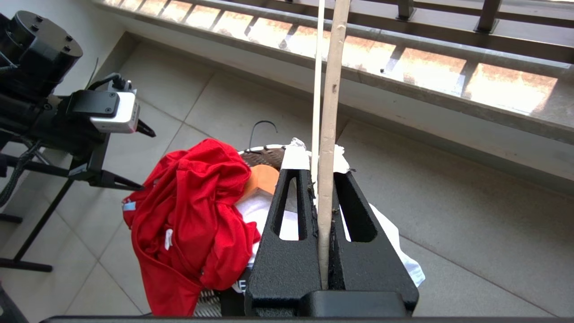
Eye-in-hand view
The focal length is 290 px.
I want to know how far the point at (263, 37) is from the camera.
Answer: 69.7 cm from the camera.
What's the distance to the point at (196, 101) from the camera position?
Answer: Somewhere near 111.8 cm.
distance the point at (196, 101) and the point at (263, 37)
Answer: ~51.8 cm
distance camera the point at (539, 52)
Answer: 41.3 cm or so.
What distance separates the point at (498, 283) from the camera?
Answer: 59.5 cm from the camera.
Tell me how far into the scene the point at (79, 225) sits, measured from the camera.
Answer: Estimated at 116.6 cm.
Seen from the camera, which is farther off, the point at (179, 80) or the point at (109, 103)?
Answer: That would be the point at (179, 80).
